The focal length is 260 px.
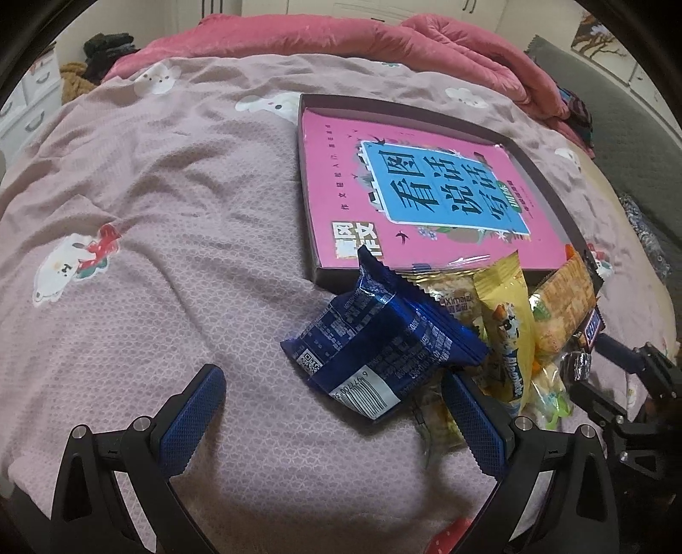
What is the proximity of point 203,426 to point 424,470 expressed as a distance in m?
0.11

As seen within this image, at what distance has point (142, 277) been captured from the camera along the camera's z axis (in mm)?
124

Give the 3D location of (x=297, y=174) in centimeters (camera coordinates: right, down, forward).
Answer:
(-3.0, -9.1, 18.9)

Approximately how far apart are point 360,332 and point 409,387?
30 mm

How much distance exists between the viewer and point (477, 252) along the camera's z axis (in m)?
0.18

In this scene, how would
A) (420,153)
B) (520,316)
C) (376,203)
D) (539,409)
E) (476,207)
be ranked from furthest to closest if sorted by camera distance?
(420,153), (476,207), (376,203), (539,409), (520,316)

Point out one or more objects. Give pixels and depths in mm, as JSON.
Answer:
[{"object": "pink book", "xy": [383, 178], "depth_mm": 207}, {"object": "yellow packet", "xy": [507, 315], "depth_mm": 96}, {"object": "cracker pack", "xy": [562, 307], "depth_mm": 116}, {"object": "mauve sheet", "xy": [171, 255], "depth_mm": 129}, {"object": "dark shallow box", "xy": [304, 191], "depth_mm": 156}, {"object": "blue foil packet", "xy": [375, 341], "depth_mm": 97}]

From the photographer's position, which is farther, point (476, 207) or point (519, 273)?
point (476, 207)

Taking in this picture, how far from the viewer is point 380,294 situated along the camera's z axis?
9.6 centimetres

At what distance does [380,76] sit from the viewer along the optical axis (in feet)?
1.09

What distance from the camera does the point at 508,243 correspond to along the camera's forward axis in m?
0.20

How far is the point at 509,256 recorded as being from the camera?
0.10 metres

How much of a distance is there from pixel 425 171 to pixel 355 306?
190mm

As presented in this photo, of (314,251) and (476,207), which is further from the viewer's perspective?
(476,207)

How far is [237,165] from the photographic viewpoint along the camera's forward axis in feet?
0.61

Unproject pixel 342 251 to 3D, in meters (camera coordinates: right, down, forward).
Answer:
(0.004, -0.025, 0.163)

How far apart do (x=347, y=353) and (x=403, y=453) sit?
0.07 m

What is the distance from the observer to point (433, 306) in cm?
10.1
